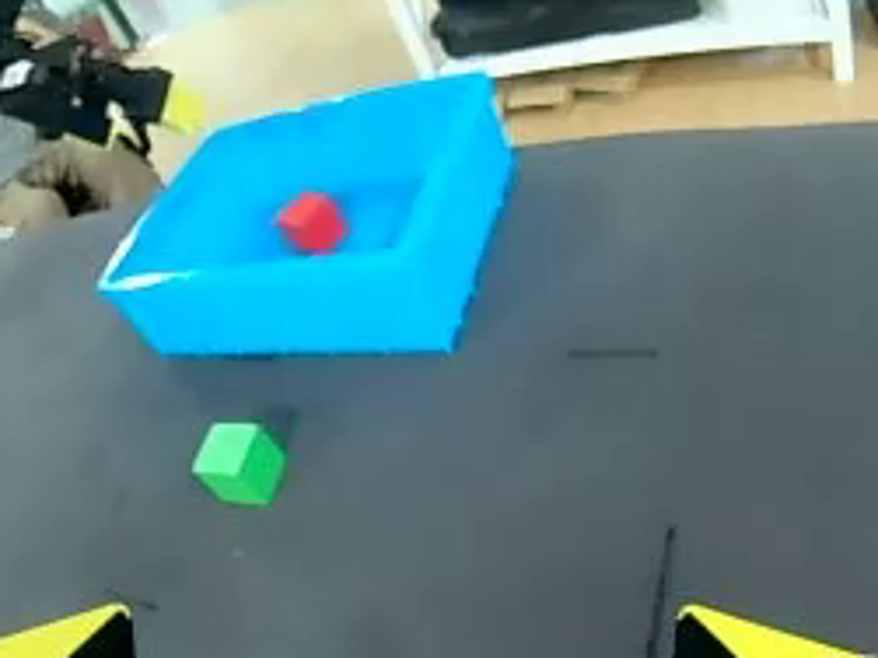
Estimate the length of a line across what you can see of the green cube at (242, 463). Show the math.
True size ≈ 4.7 cm
Edges: (194, 463), (285, 463)
Size in pixels = 285 − 194 = 91 px
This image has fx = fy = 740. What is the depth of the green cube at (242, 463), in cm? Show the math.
Depth = focal length × true size / size in pixels = 740 × 4.7 / 91 = 38.2 cm
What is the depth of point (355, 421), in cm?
37.9
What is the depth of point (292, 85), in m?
2.591
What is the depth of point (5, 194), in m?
1.623
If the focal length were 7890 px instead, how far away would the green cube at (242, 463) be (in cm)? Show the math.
Depth = focal length × true size / size in pixels = 7890 × 4.7 / 91 = 407.5 cm
